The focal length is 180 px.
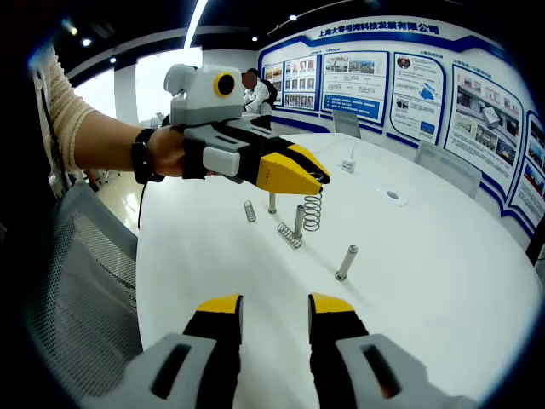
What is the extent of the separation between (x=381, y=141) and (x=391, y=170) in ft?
5.755

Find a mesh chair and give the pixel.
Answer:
[82, 281]

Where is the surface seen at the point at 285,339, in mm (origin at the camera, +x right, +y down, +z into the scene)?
(10, 137, 156)

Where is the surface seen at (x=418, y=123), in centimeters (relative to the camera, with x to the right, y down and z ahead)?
(157.8, -97.2, 133.8)

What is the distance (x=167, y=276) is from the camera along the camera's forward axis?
21.1 cm

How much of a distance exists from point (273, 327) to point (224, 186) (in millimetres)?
348

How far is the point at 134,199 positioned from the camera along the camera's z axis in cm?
187.1

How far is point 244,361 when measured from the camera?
13.3cm

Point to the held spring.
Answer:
(312, 212)

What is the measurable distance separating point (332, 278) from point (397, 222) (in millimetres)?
218

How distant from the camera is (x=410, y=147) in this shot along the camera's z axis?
5.133 feet

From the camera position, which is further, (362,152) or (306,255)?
(362,152)

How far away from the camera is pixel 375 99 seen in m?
1.695

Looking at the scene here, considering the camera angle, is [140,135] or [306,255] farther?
[306,255]

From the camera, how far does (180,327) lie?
0.155 m

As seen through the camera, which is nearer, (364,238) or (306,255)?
(306,255)

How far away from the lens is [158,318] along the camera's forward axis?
157 mm

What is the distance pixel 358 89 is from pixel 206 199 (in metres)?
2.535

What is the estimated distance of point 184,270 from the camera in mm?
224
